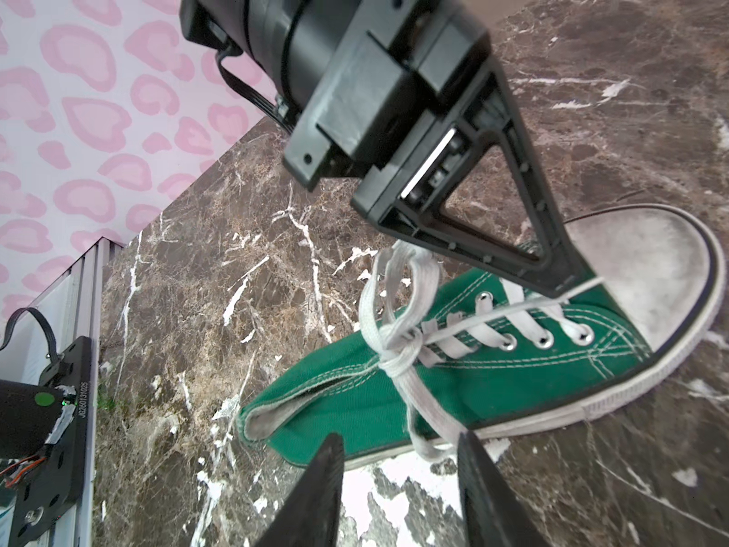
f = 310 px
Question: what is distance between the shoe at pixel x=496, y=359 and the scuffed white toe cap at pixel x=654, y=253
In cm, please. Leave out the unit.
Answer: 8.7

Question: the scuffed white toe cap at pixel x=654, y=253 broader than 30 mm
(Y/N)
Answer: Y

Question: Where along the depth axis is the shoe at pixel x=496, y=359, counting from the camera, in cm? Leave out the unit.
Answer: 15.9

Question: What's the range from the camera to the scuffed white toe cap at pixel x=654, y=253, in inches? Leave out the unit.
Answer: 5.7

